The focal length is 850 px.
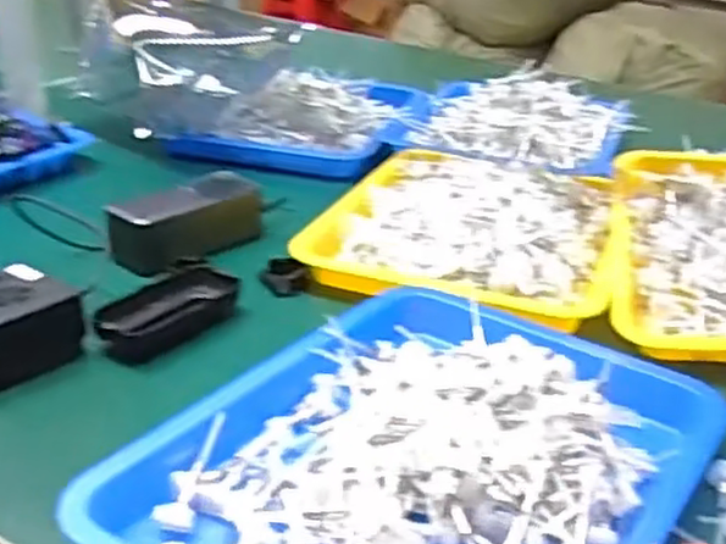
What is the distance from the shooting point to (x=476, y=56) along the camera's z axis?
93.18 inches

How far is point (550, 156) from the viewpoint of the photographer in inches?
37.88

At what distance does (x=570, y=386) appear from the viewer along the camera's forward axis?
1.657ft

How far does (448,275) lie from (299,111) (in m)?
0.410

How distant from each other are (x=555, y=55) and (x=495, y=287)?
5.415 feet

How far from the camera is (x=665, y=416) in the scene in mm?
536

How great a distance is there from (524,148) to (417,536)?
0.634 meters

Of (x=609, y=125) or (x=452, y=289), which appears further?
(x=609, y=125)

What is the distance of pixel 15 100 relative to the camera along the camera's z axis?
39.78 inches

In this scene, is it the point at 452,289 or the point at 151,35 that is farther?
the point at 151,35

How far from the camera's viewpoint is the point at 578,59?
2109 mm

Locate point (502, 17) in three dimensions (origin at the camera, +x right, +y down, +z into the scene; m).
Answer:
(0.376, -0.685, 2.298)

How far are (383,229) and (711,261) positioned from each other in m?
0.274

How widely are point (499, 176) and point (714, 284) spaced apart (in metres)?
0.249

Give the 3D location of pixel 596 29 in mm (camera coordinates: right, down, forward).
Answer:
(570, -592, 2065)

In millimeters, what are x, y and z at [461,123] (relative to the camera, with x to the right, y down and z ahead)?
(120, -179, 1034)

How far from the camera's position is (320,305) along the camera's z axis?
703 mm

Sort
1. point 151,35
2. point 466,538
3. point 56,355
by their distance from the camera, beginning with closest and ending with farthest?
1. point 466,538
2. point 56,355
3. point 151,35

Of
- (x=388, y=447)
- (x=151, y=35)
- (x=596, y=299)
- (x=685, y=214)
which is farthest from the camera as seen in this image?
(x=151, y=35)

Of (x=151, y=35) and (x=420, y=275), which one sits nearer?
(x=420, y=275)

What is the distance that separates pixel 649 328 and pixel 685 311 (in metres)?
0.036

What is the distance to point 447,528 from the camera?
0.431 meters

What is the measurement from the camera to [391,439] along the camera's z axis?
471 millimetres
